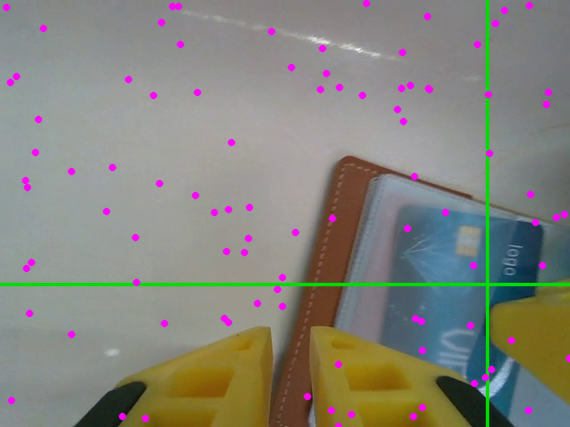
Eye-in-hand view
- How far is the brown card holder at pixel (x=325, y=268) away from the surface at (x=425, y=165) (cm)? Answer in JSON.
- {"answer_cm": 5.7}
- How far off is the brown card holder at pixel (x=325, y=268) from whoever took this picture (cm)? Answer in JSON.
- {"answer_cm": 13.2}
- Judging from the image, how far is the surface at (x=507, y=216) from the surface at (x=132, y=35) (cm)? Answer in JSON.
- {"answer_cm": 15.9}
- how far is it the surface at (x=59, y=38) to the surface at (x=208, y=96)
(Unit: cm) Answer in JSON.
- {"answer_cm": 5.2}
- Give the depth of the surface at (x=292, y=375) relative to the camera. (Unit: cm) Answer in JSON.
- {"answer_cm": 12.8}
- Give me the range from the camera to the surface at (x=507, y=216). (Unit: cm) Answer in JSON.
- {"answer_cm": 14.4}
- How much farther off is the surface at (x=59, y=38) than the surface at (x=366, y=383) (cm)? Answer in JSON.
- {"answer_cm": 4.4}
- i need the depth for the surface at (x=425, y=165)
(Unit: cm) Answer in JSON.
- {"answer_cm": 13.8}
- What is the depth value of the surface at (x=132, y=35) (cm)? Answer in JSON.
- {"answer_cm": 11.9}
